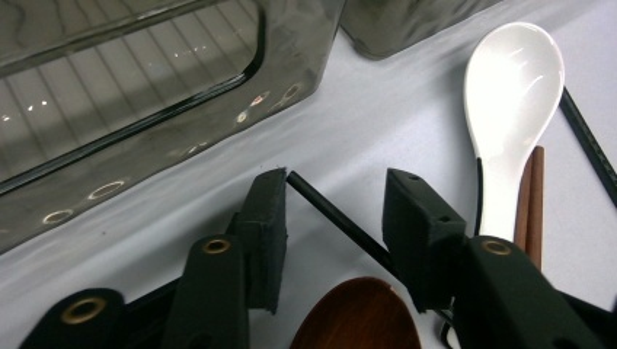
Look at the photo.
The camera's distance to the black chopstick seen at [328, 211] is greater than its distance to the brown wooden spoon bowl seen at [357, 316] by 0.03 m.
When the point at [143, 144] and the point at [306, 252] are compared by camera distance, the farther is the point at [306, 252].
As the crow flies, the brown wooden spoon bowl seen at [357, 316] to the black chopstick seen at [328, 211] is 0.04 m.
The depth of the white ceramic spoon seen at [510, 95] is 0.13 m.
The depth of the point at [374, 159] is 0.13 m.
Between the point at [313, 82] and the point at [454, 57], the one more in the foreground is the point at [313, 82].
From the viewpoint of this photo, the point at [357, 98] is 0.14 m away.
